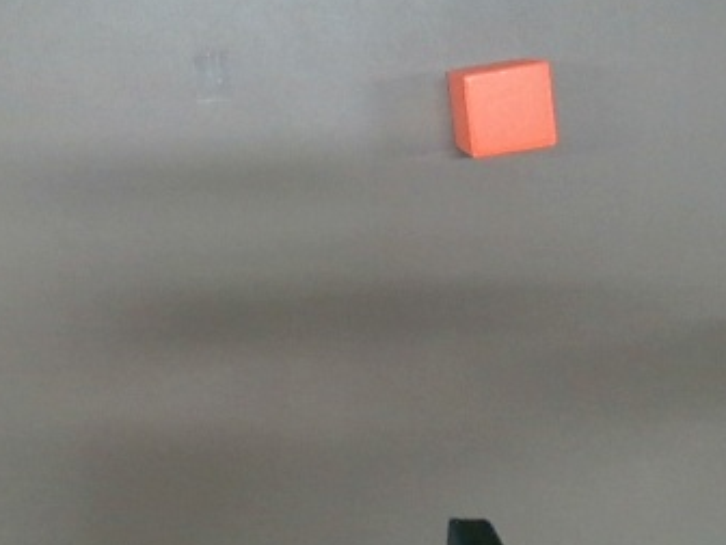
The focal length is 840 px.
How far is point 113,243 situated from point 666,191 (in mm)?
359

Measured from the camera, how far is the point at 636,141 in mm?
551

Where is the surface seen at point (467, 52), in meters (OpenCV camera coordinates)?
(0.064, -0.136, 0.525)

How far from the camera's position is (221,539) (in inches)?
23.66

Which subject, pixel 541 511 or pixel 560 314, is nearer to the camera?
pixel 560 314

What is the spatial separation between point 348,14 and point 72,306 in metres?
0.262

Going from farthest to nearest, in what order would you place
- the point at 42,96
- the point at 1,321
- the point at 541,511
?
the point at 541,511
the point at 1,321
the point at 42,96

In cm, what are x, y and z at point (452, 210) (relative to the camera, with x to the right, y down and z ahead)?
(5.7, -4.0, 55.2)

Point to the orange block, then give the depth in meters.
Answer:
(506, 109), 0.489 meters

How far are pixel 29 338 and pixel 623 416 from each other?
0.408 meters

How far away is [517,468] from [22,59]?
0.430m

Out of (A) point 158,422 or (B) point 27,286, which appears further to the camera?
(A) point 158,422

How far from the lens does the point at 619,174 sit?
1.825 feet

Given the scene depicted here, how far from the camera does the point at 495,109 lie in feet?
1.604

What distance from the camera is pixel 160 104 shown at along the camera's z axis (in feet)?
1.685

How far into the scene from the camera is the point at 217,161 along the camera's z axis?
0.527 meters

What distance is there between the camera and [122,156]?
520mm

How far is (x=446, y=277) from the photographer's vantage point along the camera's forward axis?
56.4 centimetres
